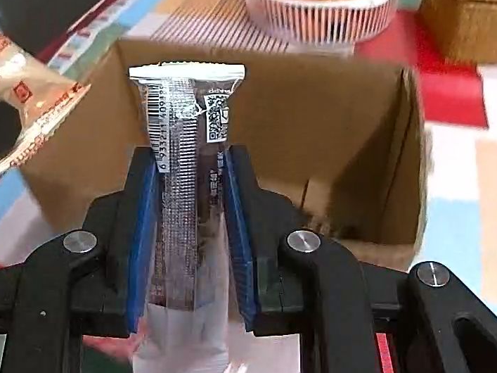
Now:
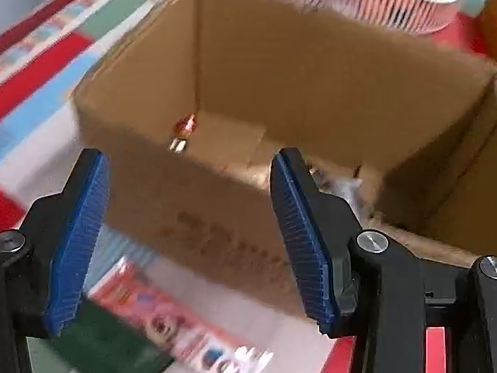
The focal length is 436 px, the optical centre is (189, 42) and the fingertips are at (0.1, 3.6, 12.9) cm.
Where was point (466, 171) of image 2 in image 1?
[396, 169]
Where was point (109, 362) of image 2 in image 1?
out of view
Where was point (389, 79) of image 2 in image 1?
[308, 97]
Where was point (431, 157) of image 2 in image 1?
[374, 161]
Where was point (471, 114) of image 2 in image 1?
[393, 114]
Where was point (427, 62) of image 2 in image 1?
[342, 74]
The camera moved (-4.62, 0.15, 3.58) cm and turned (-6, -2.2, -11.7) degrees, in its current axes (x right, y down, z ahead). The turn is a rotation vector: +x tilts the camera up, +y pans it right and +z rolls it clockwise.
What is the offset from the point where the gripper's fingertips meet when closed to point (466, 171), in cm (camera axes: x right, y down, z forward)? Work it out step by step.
In image 1: (396, 169)
Lens distortion: too large to triangulate
Depth ≈ 23.9 cm
Right of the camera ≈ 18.5 cm
Down from the camera ≈ 8.6 cm
From the fingertips = (right, down, depth) − fingertips = (18.5, 8.6, 23.9) − (0.1, 3.6, 12.9) = (18.4, 5.0, 11.0) cm
Between the fingers? no
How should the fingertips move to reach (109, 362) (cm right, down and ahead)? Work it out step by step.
In image 1: out of view, so can't triangulate
Depth ≈ 21.9 cm
Right of the camera ≈ -5.1 cm
Down from the camera ≈ 20.3 cm
From the fingertips = (right, down, depth) − fingertips = (-5.1, 20.3, 21.9) − (0.1, 3.6, 12.9) = (-5.2, 16.7, 9.0) cm
Between the fingers? no
